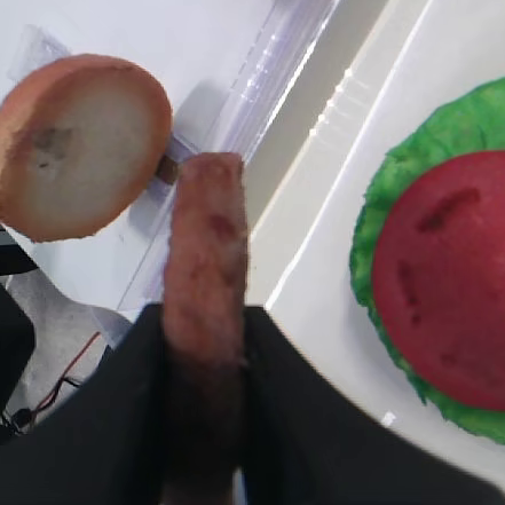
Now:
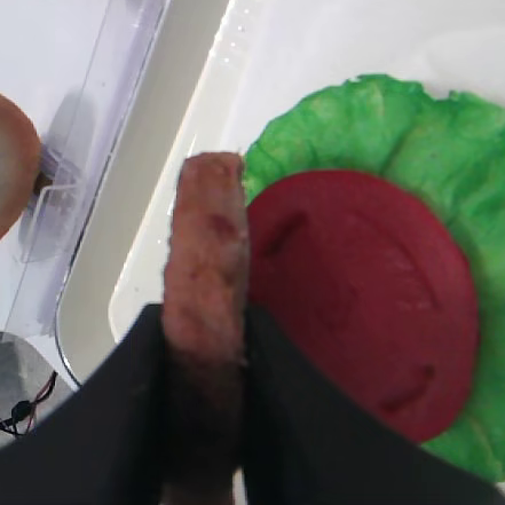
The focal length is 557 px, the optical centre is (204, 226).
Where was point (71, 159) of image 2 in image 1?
[197, 144]
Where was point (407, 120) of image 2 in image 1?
out of view
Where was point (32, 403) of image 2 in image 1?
[33, 412]
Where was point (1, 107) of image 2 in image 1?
[151, 87]
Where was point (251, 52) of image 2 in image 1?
[404, 50]
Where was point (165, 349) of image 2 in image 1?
on the gripper
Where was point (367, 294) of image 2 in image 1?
out of view
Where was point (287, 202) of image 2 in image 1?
[457, 179]
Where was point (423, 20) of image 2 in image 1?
out of view
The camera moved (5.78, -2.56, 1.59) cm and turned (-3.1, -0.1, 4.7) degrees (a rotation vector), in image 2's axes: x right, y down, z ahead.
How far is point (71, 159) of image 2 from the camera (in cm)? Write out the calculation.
Match in image 1: (197, 144)
Lens distortion: small
With the camera's turn undone = (197, 144) rotated by (3.1, 0.1, -4.7) degrees = (190, 114)
Parallax in x = 190 - 71 = 119 px
Pixels from centre = 190 - 204 = -14 px
Depth = (focal length * move right - pixels from centre * move ahead) / parallax = (557 * 5.78 - (-14) * 1.59) / 119 = (3219.46 - (-22.26)) / 119 = 3241.72 / 119 = 27.2 cm
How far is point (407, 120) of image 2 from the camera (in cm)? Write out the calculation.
Match in image 1: out of view, so can't triangulate
Estimated depth ≈ 15.7 cm
